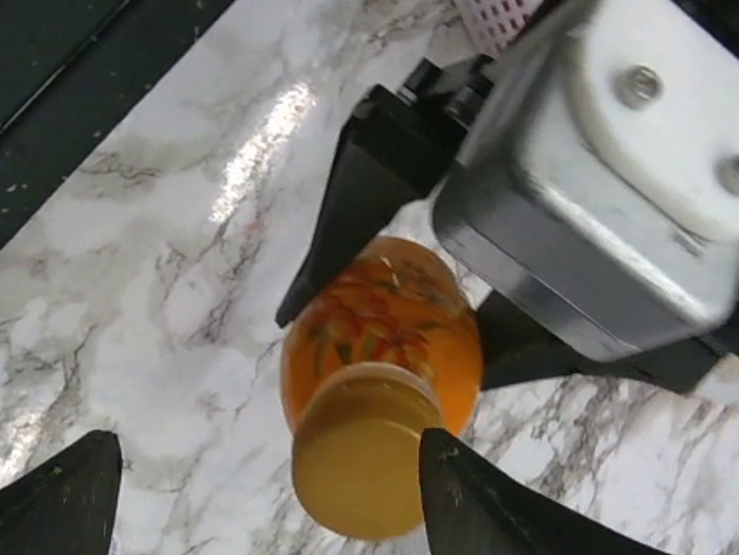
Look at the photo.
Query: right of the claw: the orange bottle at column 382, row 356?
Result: yes
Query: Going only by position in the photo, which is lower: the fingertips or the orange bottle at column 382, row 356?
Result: the fingertips
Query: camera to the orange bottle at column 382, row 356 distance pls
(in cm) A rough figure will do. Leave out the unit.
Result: 19
